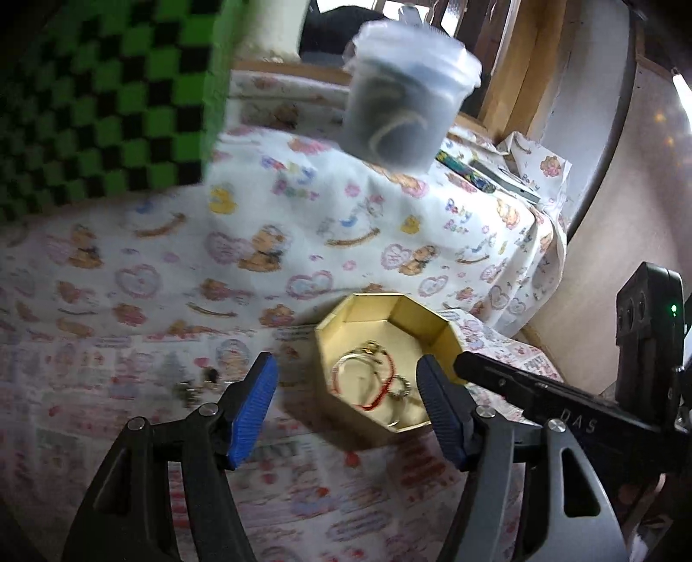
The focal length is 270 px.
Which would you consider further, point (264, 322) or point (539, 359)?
point (539, 359)

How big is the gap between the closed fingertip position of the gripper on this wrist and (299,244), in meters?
0.084

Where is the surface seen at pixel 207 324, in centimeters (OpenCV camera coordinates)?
(-11.5, 3.0, 20.1)

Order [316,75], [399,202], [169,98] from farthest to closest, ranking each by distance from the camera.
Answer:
[316,75] > [399,202] > [169,98]

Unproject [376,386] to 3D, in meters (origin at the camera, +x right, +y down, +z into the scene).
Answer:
(0.026, 0.079, 0.205)

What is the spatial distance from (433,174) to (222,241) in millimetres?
168

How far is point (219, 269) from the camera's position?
166mm

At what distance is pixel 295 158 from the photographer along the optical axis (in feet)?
0.469

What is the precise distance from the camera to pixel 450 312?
303mm

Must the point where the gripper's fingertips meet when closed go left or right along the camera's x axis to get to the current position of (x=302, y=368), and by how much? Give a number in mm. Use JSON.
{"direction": "left", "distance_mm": 33}

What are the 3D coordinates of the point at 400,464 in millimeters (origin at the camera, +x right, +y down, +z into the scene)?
(42, 130, 162)

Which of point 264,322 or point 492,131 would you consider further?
point 492,131

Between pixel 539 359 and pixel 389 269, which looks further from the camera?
pixel 539 359

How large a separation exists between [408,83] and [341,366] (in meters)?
0.215

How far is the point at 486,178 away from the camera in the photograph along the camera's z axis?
9.18 inches

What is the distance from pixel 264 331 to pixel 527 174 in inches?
15.25

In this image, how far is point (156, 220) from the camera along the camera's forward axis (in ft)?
0.405

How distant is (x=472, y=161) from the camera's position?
0.903ft

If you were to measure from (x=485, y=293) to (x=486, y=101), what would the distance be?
11.63 inches

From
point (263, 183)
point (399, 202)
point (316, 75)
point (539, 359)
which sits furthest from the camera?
point (539, 359)

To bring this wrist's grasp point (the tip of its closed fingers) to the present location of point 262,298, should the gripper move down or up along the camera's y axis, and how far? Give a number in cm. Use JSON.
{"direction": "up", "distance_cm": 2.7}

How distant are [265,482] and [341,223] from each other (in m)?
0.180

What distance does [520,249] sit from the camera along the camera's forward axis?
263 mm

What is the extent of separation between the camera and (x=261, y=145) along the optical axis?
149 millimetres

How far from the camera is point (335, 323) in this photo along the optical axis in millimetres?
221

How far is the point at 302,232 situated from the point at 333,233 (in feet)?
0.071

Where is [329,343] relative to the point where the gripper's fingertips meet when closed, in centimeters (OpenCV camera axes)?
(-1.3, 1.2, 9.5)
